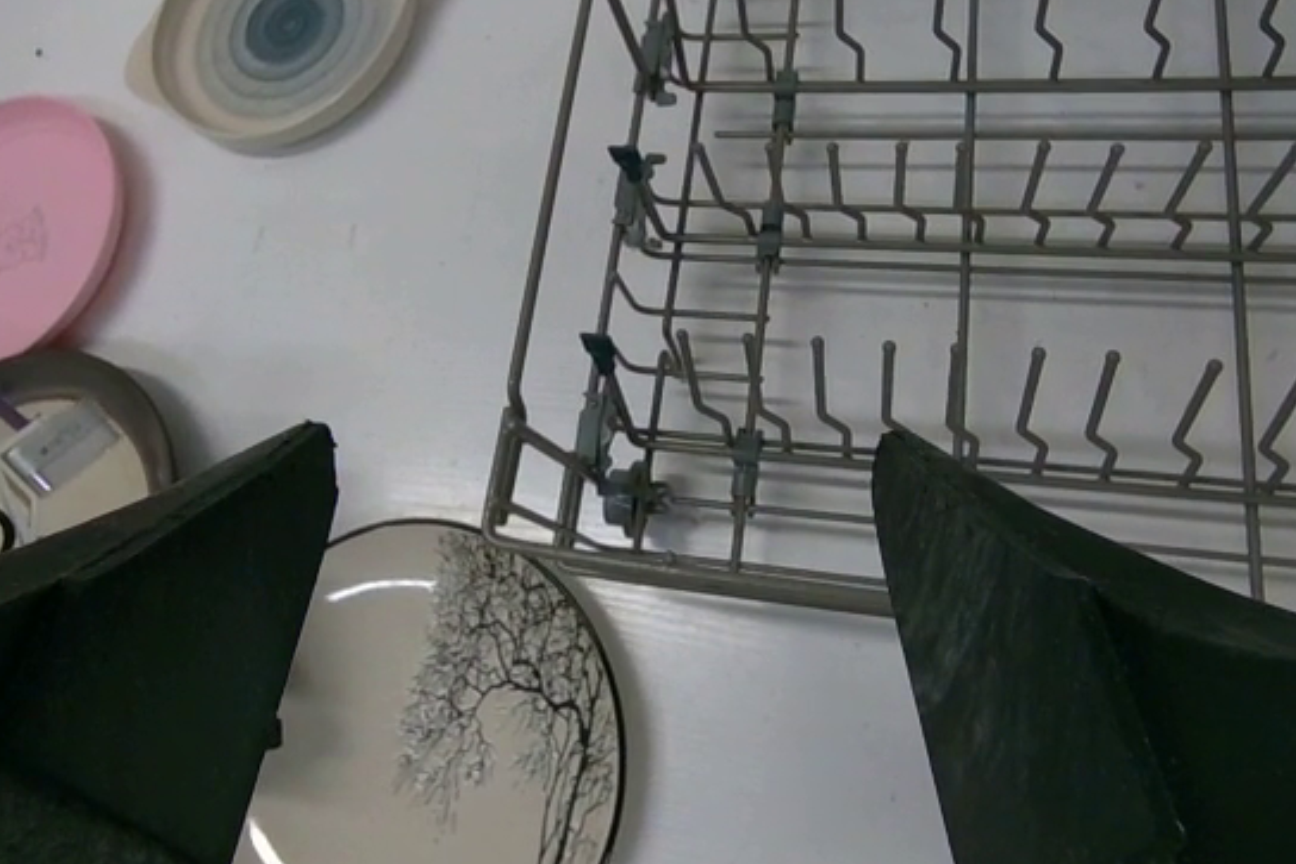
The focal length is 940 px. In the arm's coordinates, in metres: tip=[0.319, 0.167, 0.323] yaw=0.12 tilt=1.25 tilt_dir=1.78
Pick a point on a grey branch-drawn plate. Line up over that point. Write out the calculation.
Grey branch-drawn plate: at (441, 772)
Going straight down, the gripper lands at: (809, 602)
Gap right in the picture ~ -0.175 m
Gap up in the picture ~ -0.075 m
Picture right, in the arm's axes = (cos(yaw), sin(yaw)) = (cos(0.12), sin(0.12)) = (0.993, 0.120)
Picture up, in the arm's axes = (-sin(yaw), cos(yaw)) = (-0.120, 0.993)
Move = gap right * picture right + gap up * picture up = -0.175 * (0.993, 0.120) + (-0.075) * (-0.120, 0.993) = (-0.165, -0.095) m
Goal = tip + move = (0.319, 0.167) + (-0.165, -0.095) = (0.154, 0.072) m
Length of the move = sqrt((-0.165)**2 + (-0.095)**2) = 0.190 m
Lined up already (within 0.02 m)? 0.190 >= 0.02, so no
